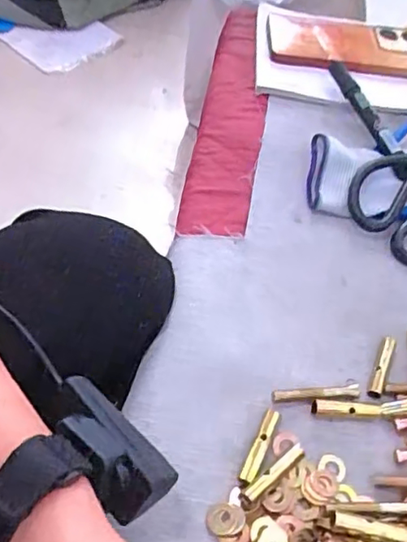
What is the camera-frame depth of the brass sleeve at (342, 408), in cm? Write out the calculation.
Opposite edges: (312, 407), (381, 410)
Actual size across the line of sight ≈ 4.1 cm
Size in the image = √((381 - 312)² + (410 - 407)²) = 69 px
Focal length ≈ 590 px
Depth = focal length × actual size / size in the image = 590 × 4.1 / 69 = 35.1 cm
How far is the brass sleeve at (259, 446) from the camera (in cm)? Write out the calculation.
Opposite edges: (275, 410), (243, 485)
Actual size across the line of sight ≈ 4.6 cm
Size in the image = √((275 - 243)² + (485 - 410)²) = 82 px
Depth = focal length × actual size / size in the image = 590 × 4.6 / 82 = 33.1 cm
